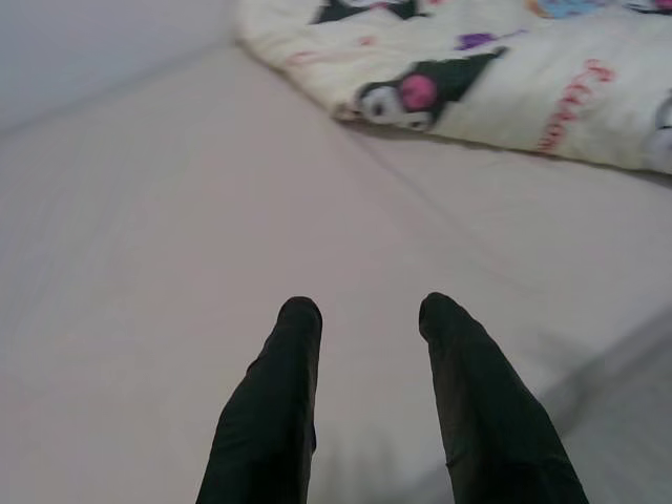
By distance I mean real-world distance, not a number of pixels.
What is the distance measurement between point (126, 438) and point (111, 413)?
34 mm

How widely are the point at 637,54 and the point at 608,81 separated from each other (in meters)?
0.047

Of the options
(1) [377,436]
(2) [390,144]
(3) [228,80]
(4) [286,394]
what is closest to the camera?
(4) [286,394]

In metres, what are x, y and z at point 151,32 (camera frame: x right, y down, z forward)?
(-0.357, -0.422, 0.811)

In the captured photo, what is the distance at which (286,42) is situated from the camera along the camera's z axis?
0.728m

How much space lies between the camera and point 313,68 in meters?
0.664

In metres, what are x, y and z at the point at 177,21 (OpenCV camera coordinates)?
(-0.309, -0.445, 0.816)

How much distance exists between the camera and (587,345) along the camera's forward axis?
0.401 metres

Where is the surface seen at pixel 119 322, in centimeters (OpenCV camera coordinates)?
(-25.5, 8.0, 49.5)

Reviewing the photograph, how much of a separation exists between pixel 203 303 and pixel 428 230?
0.275 meters

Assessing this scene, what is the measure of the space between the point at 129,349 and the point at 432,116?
0.456m

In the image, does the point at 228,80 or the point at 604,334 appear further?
the point at 228,80

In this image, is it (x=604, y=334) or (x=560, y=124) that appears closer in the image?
(x=604, y=334)

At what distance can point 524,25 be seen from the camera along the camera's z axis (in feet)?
2.141

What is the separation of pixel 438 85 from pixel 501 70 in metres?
0.073

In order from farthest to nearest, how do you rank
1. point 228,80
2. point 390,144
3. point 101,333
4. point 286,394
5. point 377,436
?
point 228,80 > point 390,144 > point 101,333 > point 377,436 > point 286,394

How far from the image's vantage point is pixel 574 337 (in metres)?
0.406

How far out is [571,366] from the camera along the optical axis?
393mm

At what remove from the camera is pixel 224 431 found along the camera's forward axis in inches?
2.56

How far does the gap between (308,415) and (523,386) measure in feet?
0.121

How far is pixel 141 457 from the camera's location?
39.8 cm

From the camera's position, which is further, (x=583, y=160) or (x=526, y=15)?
(x=526, y=15)

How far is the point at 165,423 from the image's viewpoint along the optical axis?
414mm
